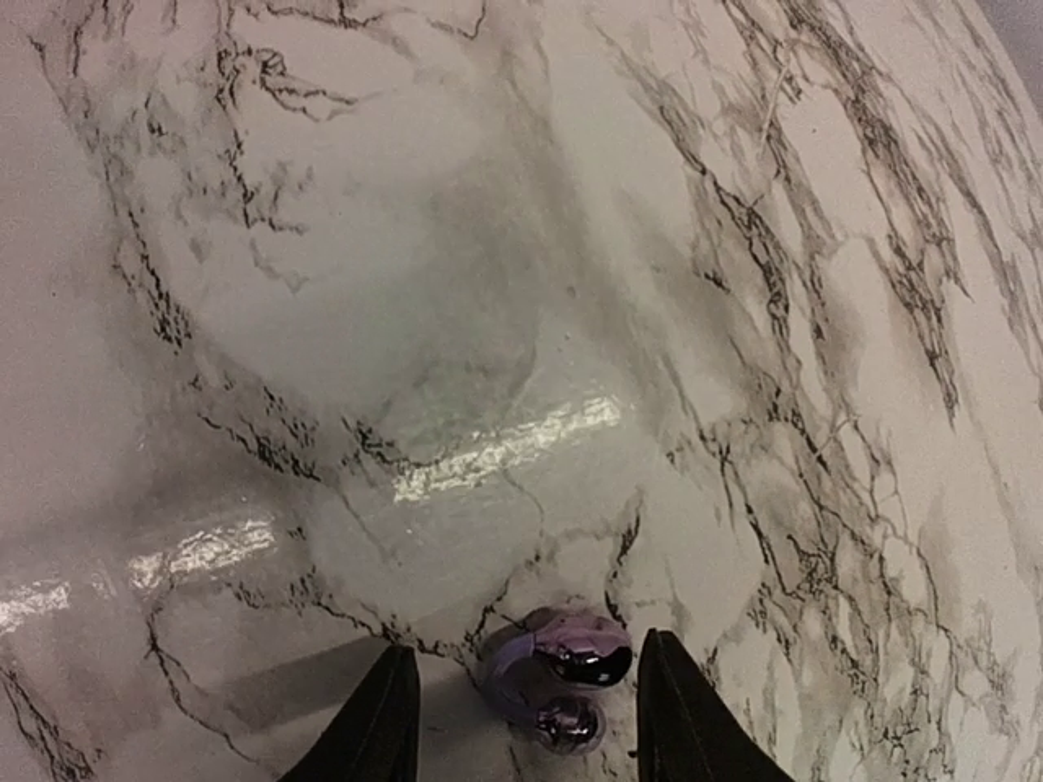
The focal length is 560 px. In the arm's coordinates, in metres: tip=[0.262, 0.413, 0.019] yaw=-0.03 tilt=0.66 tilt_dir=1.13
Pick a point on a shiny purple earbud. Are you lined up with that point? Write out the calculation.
Shiny purple earbud: at (589, 652)
Going straight down, the gripper lands at: (509, 666)
Gap right in the picture ≈ 0.013 m
Gap up in the picture ≈ 0.003 m
Picture right, in the arm's axes = (cos(yaw), sin(yaw)) = (cos(-0.03), sin(-0.03)) = (1.000, -0.030)
Picture up, in the arm's axes = (-sin(yaw), cos(yaw)) = (0.030, 1.000)
Move = gap right × picture right + gap up × picture up = 0.013 × (1.000, -0.030) + 0.003 × (0.030, 1.000) = (0.013, 0.003) m
New position = tip + move = (0.262, 0.413) + (0.013, 0.003) = (0.275, 0.416) m
Distance to move = √(0.013² + 0.003²) = 0.013 m
Lined up (within 0.02 m)? 0.013 < 0.02, so yes
